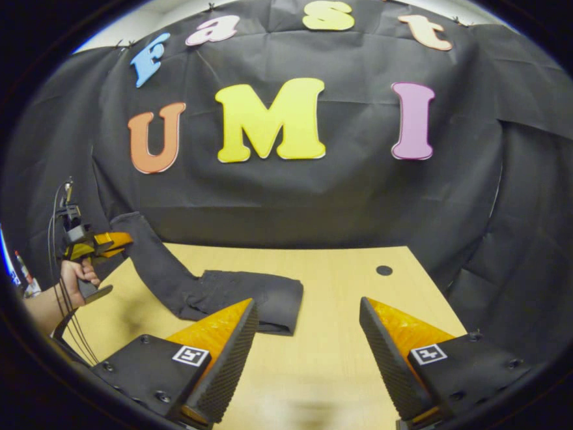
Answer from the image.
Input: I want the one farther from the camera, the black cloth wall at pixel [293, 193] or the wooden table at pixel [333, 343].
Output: the black cloth wall
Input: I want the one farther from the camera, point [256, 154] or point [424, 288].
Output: point [256, 154]
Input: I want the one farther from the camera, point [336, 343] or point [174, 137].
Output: point [174, 137]
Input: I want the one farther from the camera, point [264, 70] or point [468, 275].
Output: point [468, 275]
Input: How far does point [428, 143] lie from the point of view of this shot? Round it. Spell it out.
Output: fifty-five centimetres
